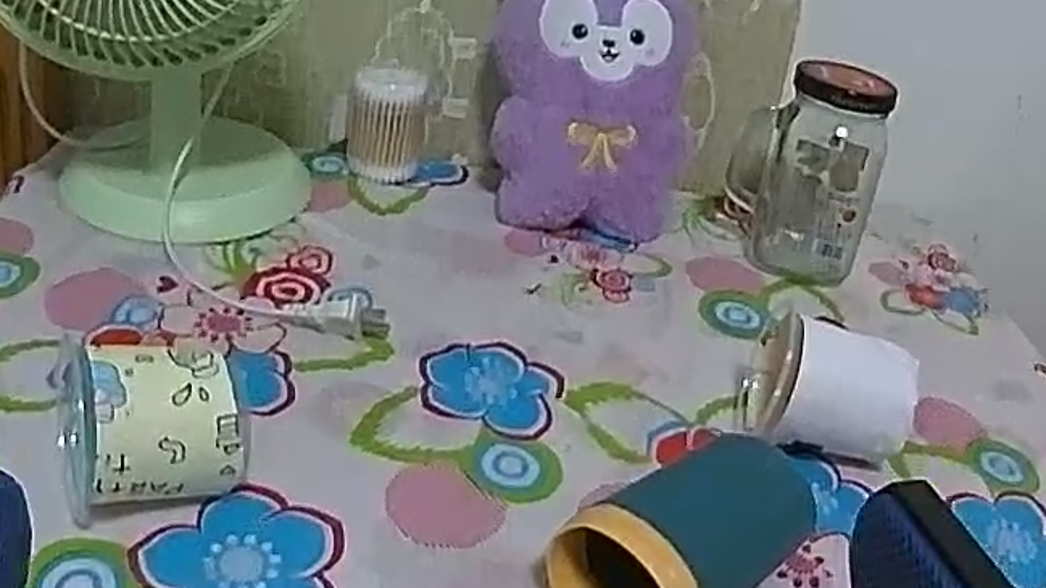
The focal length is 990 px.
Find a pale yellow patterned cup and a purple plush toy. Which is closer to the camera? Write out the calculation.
Pale yellow patterned cup: at (152, 430), depth: about 36.5 cm
Purple plush toy: at (595, 81), depth: about 64.3 cm
Comparison: 36.5 < 64.3
Answer: pale yellow patterned cup
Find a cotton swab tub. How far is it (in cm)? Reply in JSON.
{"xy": [394, 124], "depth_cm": 70.9}
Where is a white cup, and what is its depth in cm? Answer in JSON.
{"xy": [837, 382], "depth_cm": 44.2}
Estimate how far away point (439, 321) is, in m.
0.56
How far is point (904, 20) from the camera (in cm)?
72.2
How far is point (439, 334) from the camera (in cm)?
54.5
